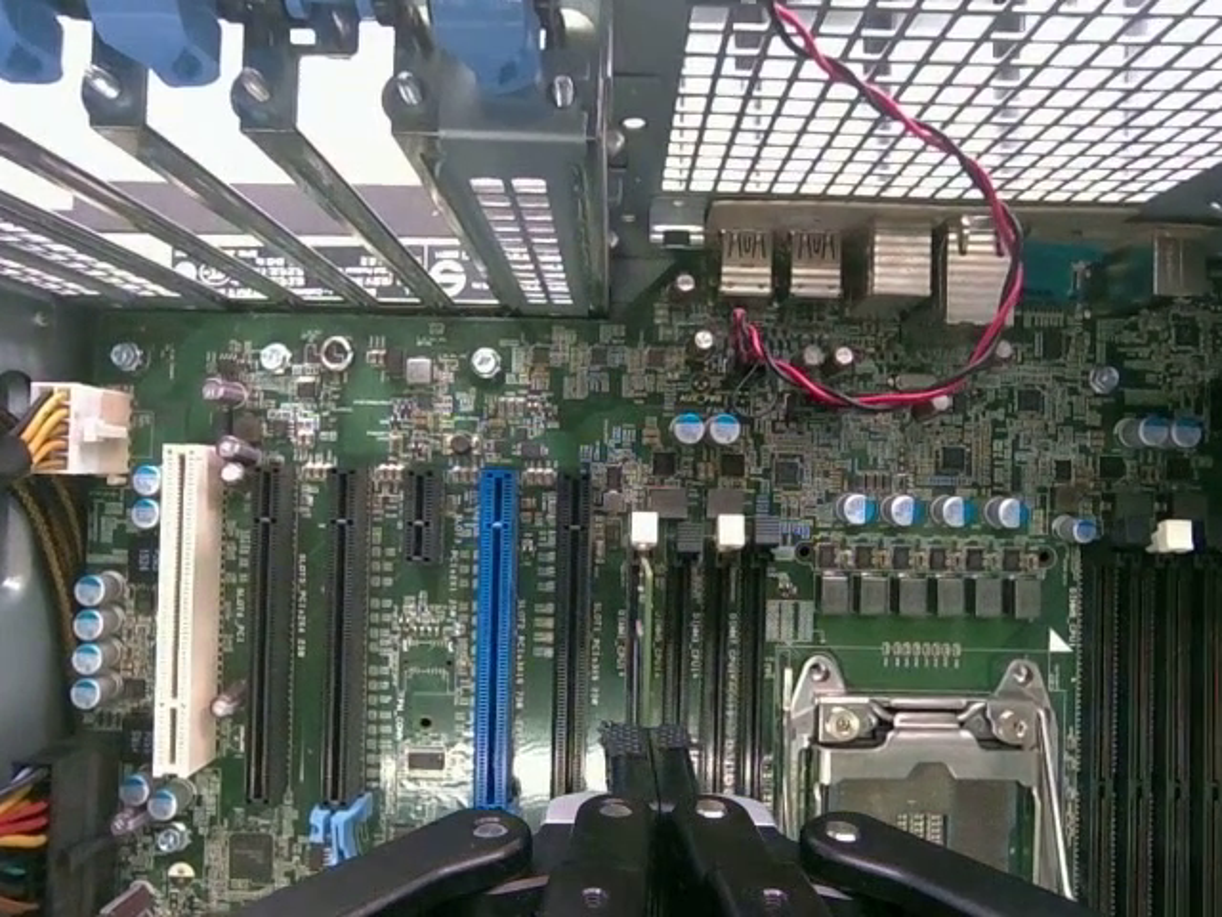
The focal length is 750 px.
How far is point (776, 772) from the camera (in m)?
0.205
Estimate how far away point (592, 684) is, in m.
0.207
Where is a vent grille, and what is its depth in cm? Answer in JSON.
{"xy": [1083, 100], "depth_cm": 12.8}
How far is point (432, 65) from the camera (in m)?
0.099
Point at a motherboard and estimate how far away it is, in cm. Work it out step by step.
Position in the image: (506, 535)
Opposite edges: (127, 602), (1085, 573)
Apparent size = sqrt((1085 - 127)^2 + (602 - 573)^2) = 958 px
Physical size ≈ 26.7 cm
Depth = focal length * physical size / apparent size = 750 * 26.7 / 958 = 20.9 cm
